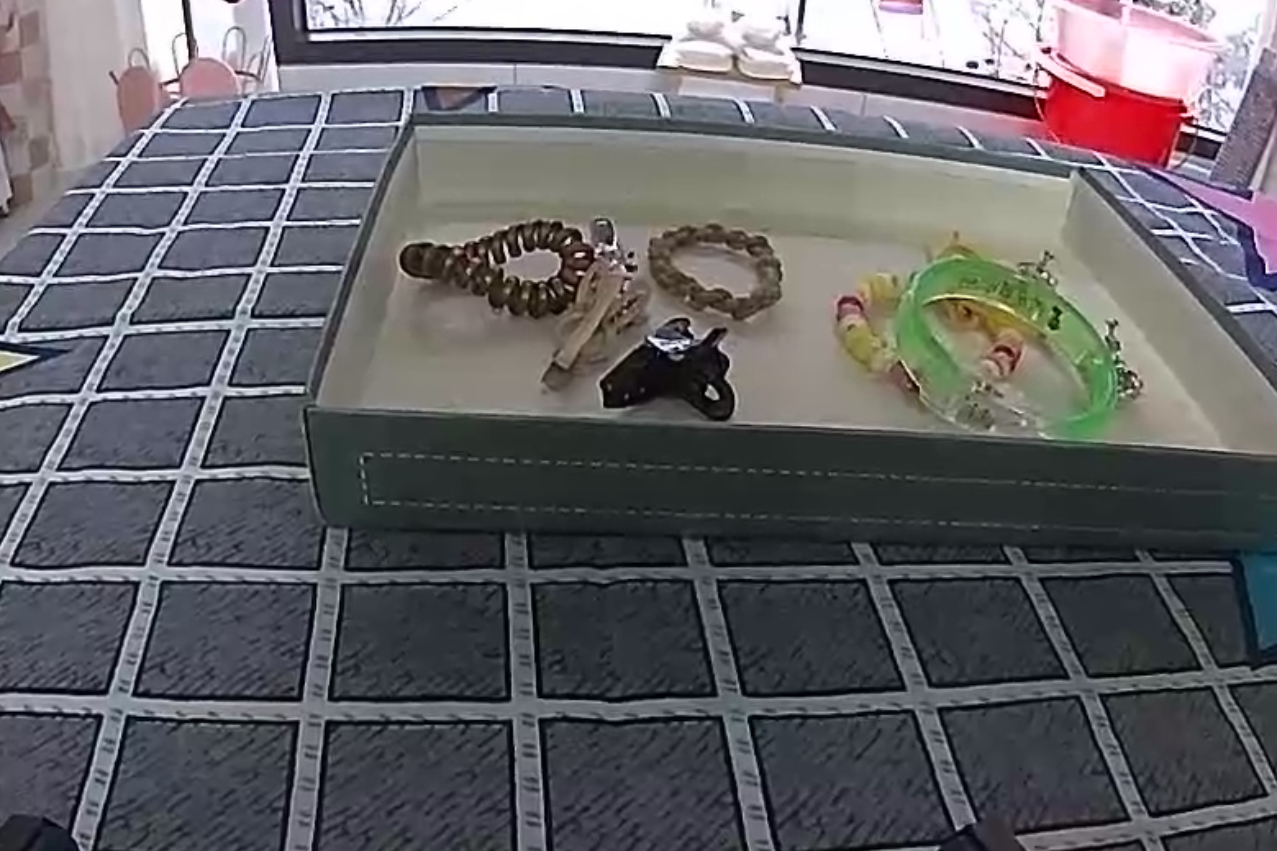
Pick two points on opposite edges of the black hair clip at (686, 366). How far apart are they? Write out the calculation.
Actual size ≈ 3.0 cm
Edges: (621, 359), (729, 372)
Apparent size = √((729 - 621)² + (372 - 359)²) = 109 px
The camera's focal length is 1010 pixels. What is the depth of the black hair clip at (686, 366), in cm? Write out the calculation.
Distance = focal length · actual size / apparent size = 1010 · 3.0 / 109 = 27.8 cm
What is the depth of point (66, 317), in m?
0.329
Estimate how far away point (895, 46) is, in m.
1.880
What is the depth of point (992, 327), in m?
0.310
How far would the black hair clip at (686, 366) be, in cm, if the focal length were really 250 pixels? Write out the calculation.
Distance = focal length · actual size / apparent size = 250 · 3.0 / 109 = 6.9 cm
